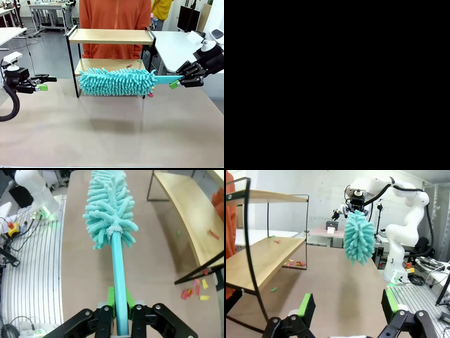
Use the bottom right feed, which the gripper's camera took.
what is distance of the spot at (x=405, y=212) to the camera 296 centimeters
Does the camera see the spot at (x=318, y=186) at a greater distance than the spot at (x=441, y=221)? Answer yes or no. yes
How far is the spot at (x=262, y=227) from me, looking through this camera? 175 centimeters
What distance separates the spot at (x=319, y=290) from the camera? 48 centimeters
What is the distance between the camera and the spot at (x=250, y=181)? 13 centimeters
